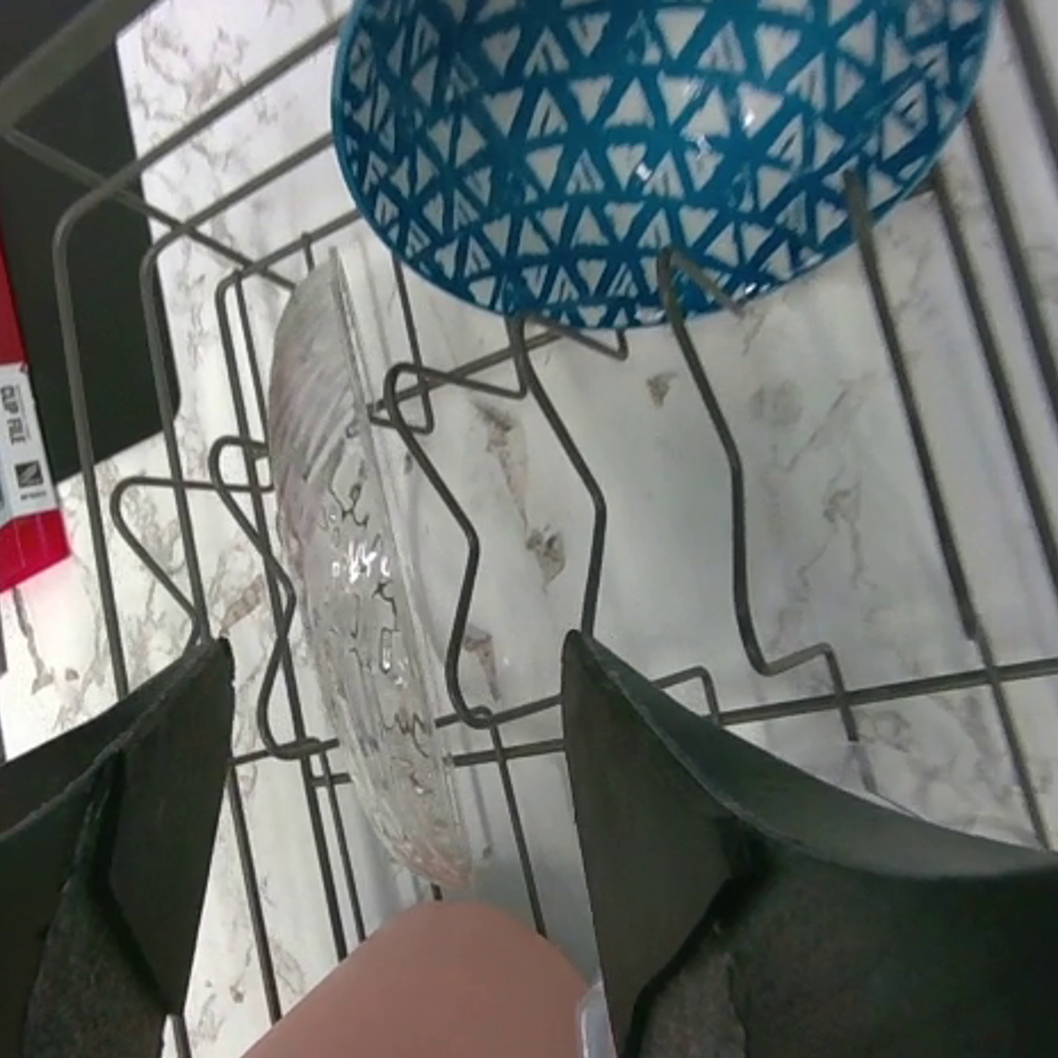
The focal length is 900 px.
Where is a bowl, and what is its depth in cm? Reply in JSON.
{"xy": [532, 147], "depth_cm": 21.7}
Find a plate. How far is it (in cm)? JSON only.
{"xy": [324, 422], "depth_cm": 16.6}
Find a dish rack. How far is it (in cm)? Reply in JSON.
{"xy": [404, 409], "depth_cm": 29.5}
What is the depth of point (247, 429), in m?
0.332
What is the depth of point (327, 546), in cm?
16.4
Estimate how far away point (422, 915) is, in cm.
25.3
